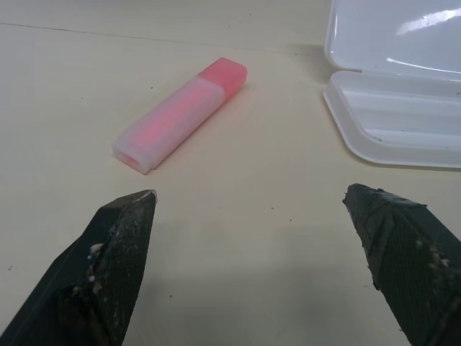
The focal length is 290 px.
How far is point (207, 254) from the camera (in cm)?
12.4
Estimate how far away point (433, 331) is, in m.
0.061
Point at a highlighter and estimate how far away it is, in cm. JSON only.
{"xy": [180, 114], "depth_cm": 16.9}
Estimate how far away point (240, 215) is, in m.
0.142
